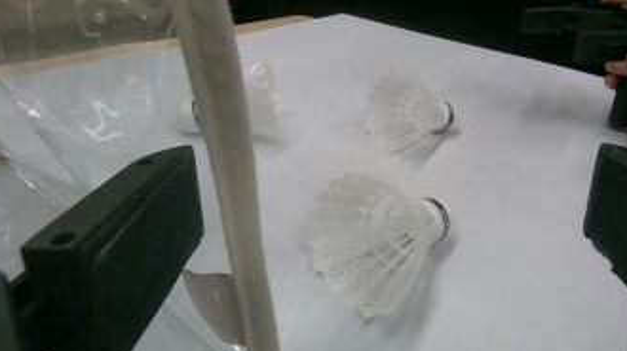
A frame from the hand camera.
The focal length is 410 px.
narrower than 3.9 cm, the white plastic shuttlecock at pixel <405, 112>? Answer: No
